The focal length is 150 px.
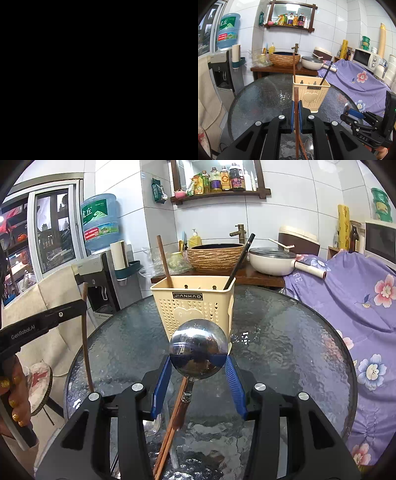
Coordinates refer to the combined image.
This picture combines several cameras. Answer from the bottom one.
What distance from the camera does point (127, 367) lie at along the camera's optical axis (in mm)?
310

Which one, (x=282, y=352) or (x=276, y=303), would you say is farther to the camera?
(x=276, y=303)

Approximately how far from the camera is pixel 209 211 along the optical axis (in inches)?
38.63

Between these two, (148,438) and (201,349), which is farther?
(148,438)

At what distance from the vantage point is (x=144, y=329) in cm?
43.8

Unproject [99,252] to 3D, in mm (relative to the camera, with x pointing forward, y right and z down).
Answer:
(735, -609, -412)

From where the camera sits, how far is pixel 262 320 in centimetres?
41.1

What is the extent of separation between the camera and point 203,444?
165 millimetres

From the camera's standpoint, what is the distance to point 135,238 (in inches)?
34.27

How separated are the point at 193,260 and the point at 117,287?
50.9cm

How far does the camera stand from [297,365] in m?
0.26

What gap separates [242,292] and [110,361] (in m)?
0.52

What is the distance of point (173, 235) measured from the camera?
1.12 m

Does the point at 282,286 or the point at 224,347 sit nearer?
the point at 224,347

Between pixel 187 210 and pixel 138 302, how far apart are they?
0.94 m

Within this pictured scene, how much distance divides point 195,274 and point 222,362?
0.82 meters

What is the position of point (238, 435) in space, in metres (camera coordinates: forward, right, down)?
(0.170, 0.060, 0.174)
